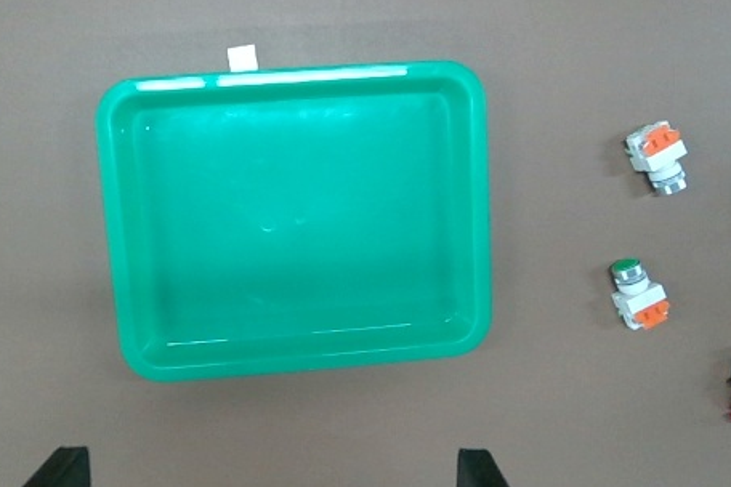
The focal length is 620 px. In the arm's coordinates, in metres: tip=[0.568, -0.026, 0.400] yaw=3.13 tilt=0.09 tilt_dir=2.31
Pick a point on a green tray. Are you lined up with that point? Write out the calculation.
Green tray: at (297, 212)
Where the gripper would land: (274, 227)
Offset right in the image ≈ 0.021 m
Offset up in the image ≈ 0.013 m
Image right, in the arm's axes = (cos(yaw), sin(yaw)) = (cos(3.13), sin(3.13)) = (-1.000, 0.012)
Image up, in the arm's axes = (-sin(yaw), cos(yaw)) = (-0.012, -1.000)
Move = offset right · image right + offset up · image up = 0.021 · (-1.000, 0.012) + 0.013 · (-0.012, -1.000) = (-0.021, -0.013) m
Goal = tip + move = (0.568, -0.026) + (-0.021, -0.013) = (0.547, -0.039) m
Distance to move = √((-0.021)² + (-0.013)²) = 0.025 m
Lined up (within 0.02 m)? 0.025 ≥ 0.02, so no
